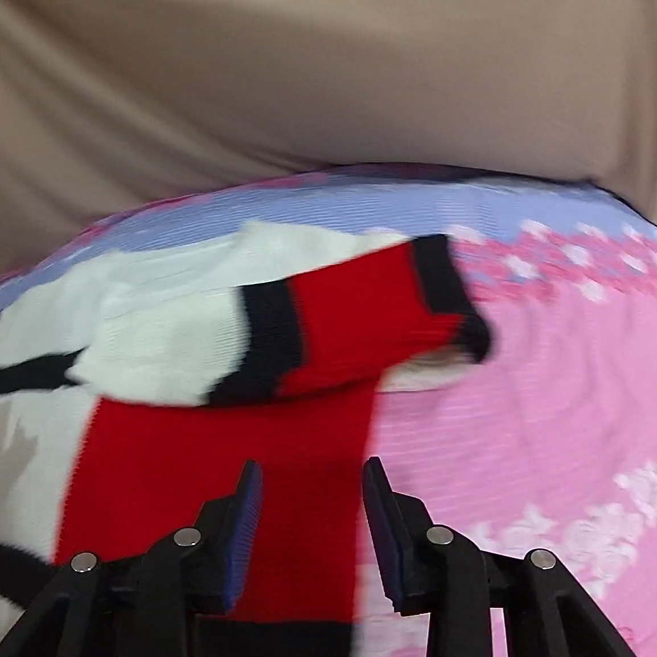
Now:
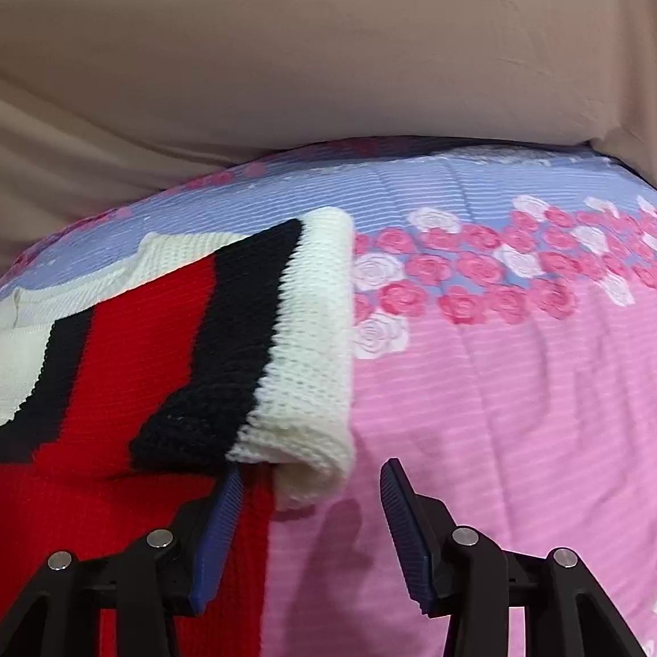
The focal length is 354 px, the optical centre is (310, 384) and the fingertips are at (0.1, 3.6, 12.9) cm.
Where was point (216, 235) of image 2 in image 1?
[311, 228]
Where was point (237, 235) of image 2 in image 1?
[330, 232]
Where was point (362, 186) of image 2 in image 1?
[413, 204]
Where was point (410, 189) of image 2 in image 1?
[449, 210]
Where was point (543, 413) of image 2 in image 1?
[531, 357]
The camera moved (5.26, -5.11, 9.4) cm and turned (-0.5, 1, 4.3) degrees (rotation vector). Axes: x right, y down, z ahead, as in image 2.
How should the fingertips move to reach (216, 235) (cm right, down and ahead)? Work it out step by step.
Match in image 1: (311, 228)
Lens distortion: too large to triangulate
Estimated depth ≈ 24.9 cm
Right of the camera ≈ -7.3 cm
Down from the camera ≈ -11.5 cm
Offset = (right, down, depth) - fingertips = (-7.3, -11.5, 24.9) - (0.1, 3.6, 12.9) = (-7.4, -15.1, 12.0) cm
If I closed now, would that point be between the fingertips? no
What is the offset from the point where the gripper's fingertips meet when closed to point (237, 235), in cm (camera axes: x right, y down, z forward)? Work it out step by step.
Match in image 1: (330, 232)
Lens distortion: too large to triangulate
Estimated depth ≈ 24.3 cm
Right of the camera ≈ -5.4 cm
Down from the camera ≈ -11.1 cm
Offset = (right, down, depth) - fingertips = (-5.4, -11.1, 24.3) - (0.1, 3.6, 12.9) = (-5.5, -14.7, 11.4) cm
If I closed now, would that point be between the fingertips? no
